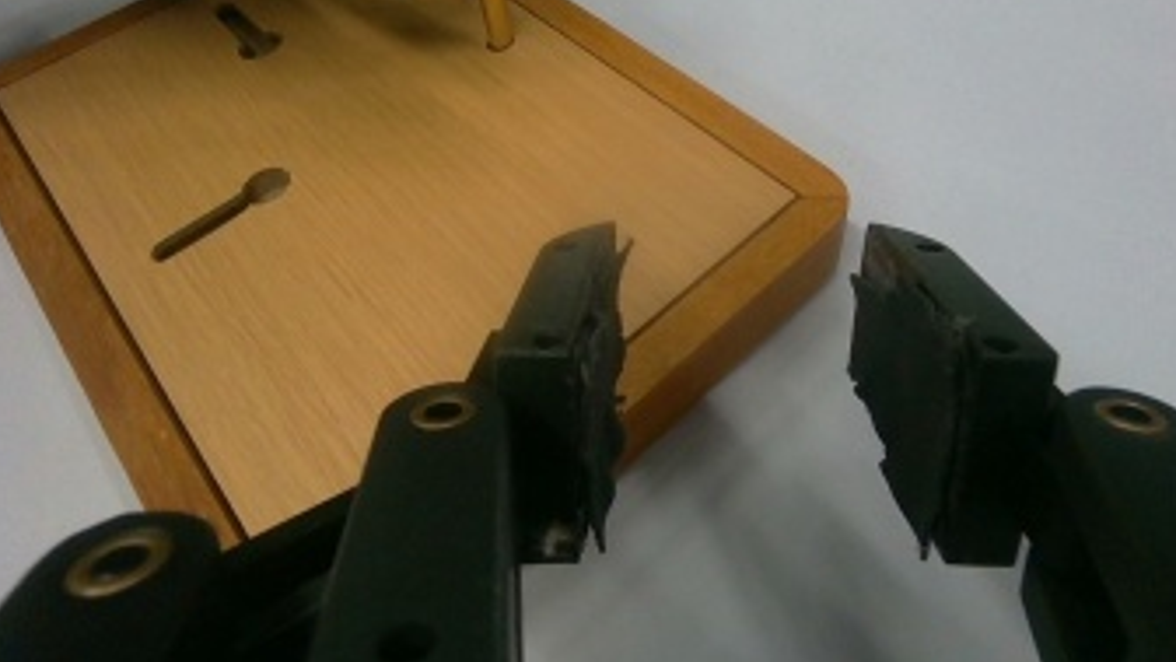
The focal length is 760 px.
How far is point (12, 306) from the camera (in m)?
0.163
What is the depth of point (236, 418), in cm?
12.1
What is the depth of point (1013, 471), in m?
0.071
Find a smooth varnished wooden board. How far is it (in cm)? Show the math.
Location: (456, 148)
Endpoints: (82, 374), (691, 81)
Span in the image = √((691 − 82)² + (374 − 81)²) = 676 px
Physical span ≈ 12.3 cm
Distance = focal length × physical span / span in the image = 760 × 12.3 / 676 = 13.8 cm
